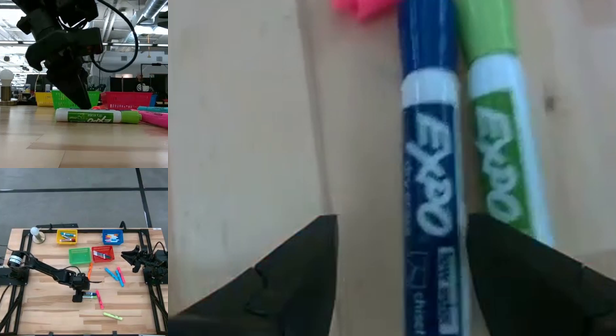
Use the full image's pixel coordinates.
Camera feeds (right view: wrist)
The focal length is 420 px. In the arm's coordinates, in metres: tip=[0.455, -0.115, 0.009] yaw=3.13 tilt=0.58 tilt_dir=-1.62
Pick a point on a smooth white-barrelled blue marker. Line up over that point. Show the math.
Smooth white-barrelled blue marker: at (429, 205)
Where the gripper would land: (406, 236)
Offset right in the picture ≈ 0.006 m
Offset up in the picture ≈ 0.008 m
Picture right, in the arm's axes = (cos(yaw), sin(yaw)) = (cos(3.13), sin(3.13)) = (-1.000, 0.012)
Picture up, in the arm's axes = (-sin(yaw), cos(yaw)) = (-0.012, -1.000)
Move = offset right × picture right + offset up × picture up = 0.006 × (-1.000, 0.012) + 0.008 × (-0.012, -1.000) = (-0.006, -0.008) m
Goal = tip + move = (0.455, -0.115) + (-0.006, -0.008) = (0.449, -0.123) m
Distance to move = √((-0.006)² + (-0.008)²) = 0.010 m
Lined up already (within 0.02 m)? 0.010 < 0.02, so yes
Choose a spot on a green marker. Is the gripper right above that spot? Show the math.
Green marker: at (502, 165)
Where the gripper would land: (406, 236)
Offset right in the picture ≈ 0.027 m
Offset up in the picture ≈ 0.019 m
Picture right, in the arm's axes = (cos(yaw), sin(yaw)) = (cos(3.13), sin(3.13)) = (-1.000, 0.012)
Picture up, in the arm's axes = (-sin(yaw), cos(yaw)) = (-0.012, -1.000)
Move = offset right × picture right + offset up × picture up = 0.027 × (-1.000, 0.012) + 0.019 × (-0.012, -1.000) = (-0.027, -0.019) m
Goal = tip + move = (0.455, -0.115) + (-0.027, -0.019) = (0.428, -0.134) m
Distance to move = √((-0.027)² + (-0.019)²) = 0.033 m
Lined up (within 0.02 m)? 0.033 ≥ 0.02, so no
